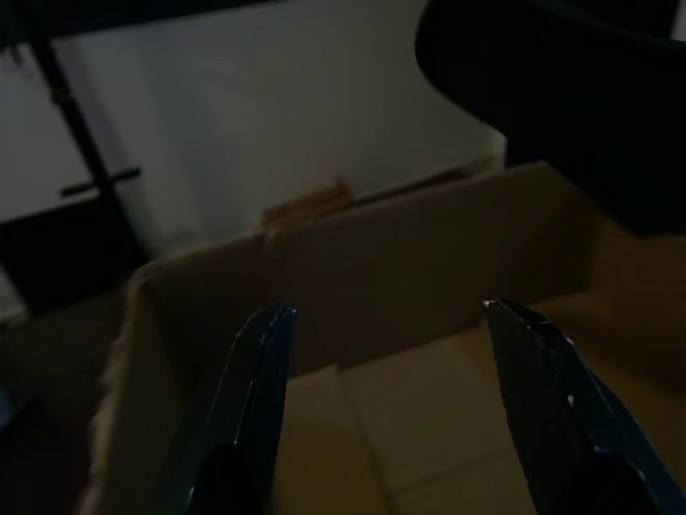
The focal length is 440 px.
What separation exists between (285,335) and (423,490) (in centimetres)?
28.6

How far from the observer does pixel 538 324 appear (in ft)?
0.30

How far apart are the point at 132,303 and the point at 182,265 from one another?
47mm

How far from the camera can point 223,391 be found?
0.07 m

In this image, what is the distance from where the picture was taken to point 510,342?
0.316 feet

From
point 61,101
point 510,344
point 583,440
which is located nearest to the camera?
point 583,440

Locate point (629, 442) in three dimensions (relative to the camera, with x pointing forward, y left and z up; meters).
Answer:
(0.065, -0.042, -0.028)

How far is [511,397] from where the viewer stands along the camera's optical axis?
0.09 meters

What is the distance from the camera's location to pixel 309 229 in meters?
0.36

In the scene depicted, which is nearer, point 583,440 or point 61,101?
point 583,440

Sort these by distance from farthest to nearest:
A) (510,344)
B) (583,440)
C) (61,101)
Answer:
(61,101) → (510,344) → (583,440)

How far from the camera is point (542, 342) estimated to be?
0.08 metres

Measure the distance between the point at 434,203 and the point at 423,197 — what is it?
1.2 centimetres

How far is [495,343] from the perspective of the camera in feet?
0.35

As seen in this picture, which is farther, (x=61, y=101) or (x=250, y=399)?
(x=61, y=101)

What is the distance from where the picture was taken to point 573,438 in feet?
0.22

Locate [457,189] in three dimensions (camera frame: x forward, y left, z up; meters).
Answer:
(0.387, -0.096, 0.060)

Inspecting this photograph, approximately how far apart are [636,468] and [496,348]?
0.143 feet

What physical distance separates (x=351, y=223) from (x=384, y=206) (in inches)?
1.26

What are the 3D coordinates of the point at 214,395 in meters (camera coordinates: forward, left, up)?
(0.071, 0.022, -0.023)

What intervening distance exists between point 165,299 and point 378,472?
21.5 cm

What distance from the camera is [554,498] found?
0.232ft
